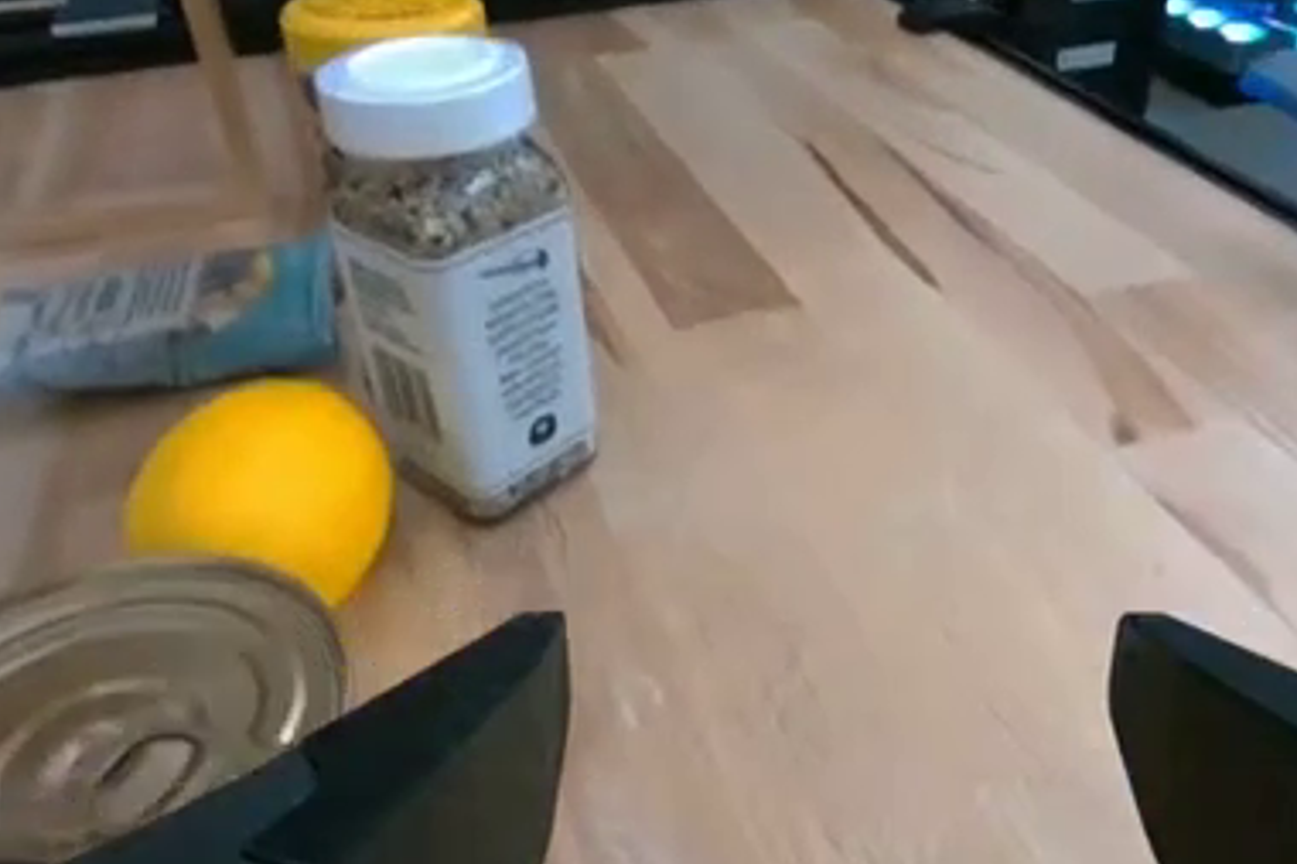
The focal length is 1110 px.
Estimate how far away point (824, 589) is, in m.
0.264
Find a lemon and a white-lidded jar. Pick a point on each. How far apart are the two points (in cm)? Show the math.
Lemon: at (261, 490), depth ≈ 23.1 cm
White-lidded jar: at (448, 203), depth ≈ 23.3 cm
Difference in the image plane ≈ 7.2 cm
Depth difference = 23.3 − 23.1 = 0.2 cm
Total distance = √(difference in the image plane² + depth difference²) = √(7.2² + 0.2²) = 7.2 cm
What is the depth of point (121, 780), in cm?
17.5
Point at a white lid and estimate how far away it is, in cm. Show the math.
Pixel: (424, 97)
Edges: (317, 109), (531, 85)
Size in the image = √((531 − 317)² + (109 − 85)²) = 215 px
Actual size ≈ 4.4 cm
Depth = focal length × actual size / size in the image = 1110 × 4.4 / 215 = 22.7 cm
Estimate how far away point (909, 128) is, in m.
0.492
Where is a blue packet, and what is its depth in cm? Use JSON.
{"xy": [230, 312], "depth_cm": 33.3}
